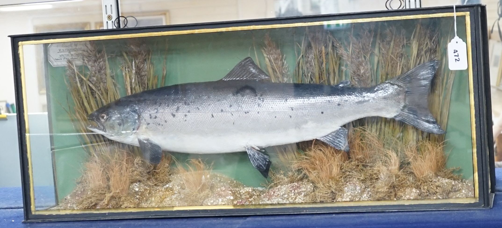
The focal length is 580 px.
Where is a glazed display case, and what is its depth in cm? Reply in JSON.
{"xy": [257, 117], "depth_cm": 118.7}
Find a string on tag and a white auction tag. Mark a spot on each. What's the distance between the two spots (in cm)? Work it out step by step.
String on tag: pixel (455, 20), depth: about 113.7 cm
White auction tag: pixel (457, 54), depth: about 114.7 cm
Difference across the image: about 6.7 cm
Depth difference = 114.7 - 113.7 = 1.0 cm
Distance = sqrt(difference across the image^2 + depth difference^2) = sqrt(6.7^2 + 1.0^2) = 6.8 cm
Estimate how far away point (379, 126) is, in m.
1.21
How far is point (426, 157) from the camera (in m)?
1.20
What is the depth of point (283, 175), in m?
1.23
